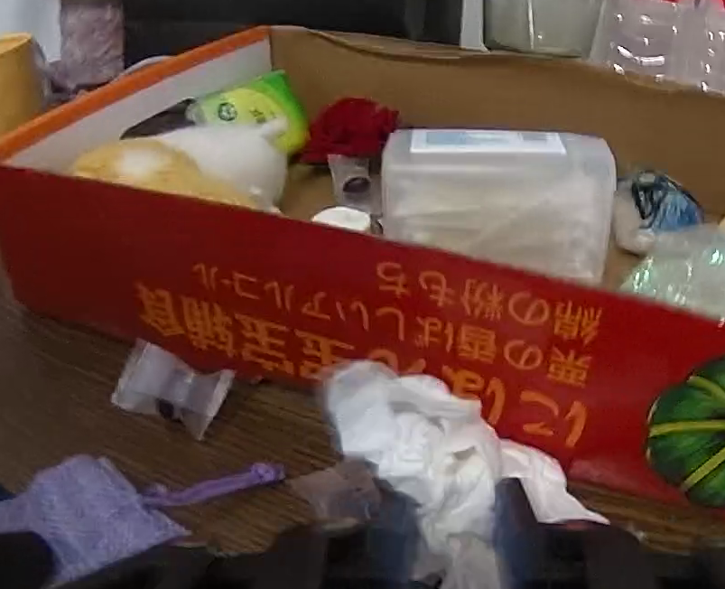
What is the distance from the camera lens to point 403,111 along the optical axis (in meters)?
0.396

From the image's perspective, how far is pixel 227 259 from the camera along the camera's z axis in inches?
8.01

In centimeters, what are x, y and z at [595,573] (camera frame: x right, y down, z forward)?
(2.9, 3.5, 7.6)

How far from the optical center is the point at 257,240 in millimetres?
194

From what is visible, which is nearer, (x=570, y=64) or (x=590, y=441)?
(x=590, y=441)

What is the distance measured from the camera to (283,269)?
195 millimetres

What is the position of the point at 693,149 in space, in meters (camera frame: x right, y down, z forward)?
(0.179, -0.083, 0.330)

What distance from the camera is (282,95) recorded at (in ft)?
1.252

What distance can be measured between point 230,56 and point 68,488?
0.283 m

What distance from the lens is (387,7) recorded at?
1.386 ft

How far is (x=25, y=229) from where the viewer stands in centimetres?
24.5

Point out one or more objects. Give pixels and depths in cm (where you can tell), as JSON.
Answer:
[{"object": "red flower", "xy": [348, 128], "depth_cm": 36.6}, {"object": "clear plastic case", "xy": [497, 201]}]

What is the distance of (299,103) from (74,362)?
0.215 m

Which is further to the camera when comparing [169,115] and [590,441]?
[169,115]

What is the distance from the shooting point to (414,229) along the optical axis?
247mm

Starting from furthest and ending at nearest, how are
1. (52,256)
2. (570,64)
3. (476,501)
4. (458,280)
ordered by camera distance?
(570,64)
(52,256)
(458,280)
(476,501)

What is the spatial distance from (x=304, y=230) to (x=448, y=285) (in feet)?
0.140

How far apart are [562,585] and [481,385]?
105mm
